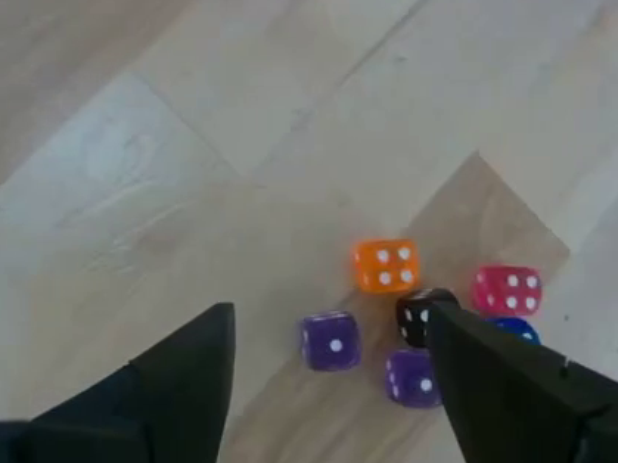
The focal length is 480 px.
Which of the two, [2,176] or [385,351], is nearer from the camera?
[2,176]

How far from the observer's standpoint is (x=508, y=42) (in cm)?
15.0

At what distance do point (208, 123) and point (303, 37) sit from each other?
37mm

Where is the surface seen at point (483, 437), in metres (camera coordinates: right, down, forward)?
(0.030, 0.036, 0.084)

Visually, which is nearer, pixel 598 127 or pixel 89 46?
pixel 89 46

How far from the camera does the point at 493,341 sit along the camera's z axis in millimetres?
84

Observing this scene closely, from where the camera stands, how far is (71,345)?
0.12 metres

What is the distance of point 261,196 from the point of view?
0.437 feet

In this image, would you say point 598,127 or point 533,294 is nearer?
point 533,294

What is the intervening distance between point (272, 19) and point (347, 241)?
66 millimetres

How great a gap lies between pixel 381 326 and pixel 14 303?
0.325 feet

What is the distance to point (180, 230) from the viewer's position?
0.421ft

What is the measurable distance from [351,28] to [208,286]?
3.33 inches

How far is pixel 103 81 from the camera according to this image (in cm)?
12.5

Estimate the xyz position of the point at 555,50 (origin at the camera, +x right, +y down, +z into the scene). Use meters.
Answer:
(0.078, -0.057, 0.154)

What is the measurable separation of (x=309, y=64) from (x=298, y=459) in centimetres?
11.2

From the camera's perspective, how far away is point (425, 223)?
0.469ft

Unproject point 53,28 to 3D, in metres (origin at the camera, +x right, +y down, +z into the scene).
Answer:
(-0.067, -0.053, 0.123)

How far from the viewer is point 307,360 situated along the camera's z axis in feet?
0.41

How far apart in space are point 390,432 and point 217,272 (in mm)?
69

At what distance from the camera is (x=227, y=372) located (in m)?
0.10
